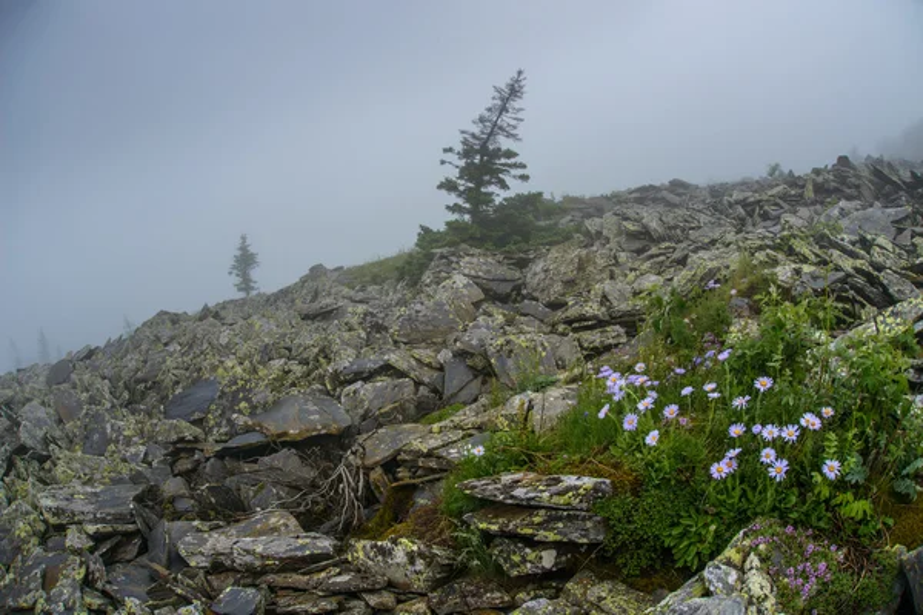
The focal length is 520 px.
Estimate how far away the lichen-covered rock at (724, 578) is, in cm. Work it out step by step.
Opposite edges: (702, 577), (741, 577)
True size: about 28.0 cm
Apparent size = 741 - 702 = 39 px
Depth = focal length * true size / apparent size = 520 * 28.0 / 39 = 373.3 cm
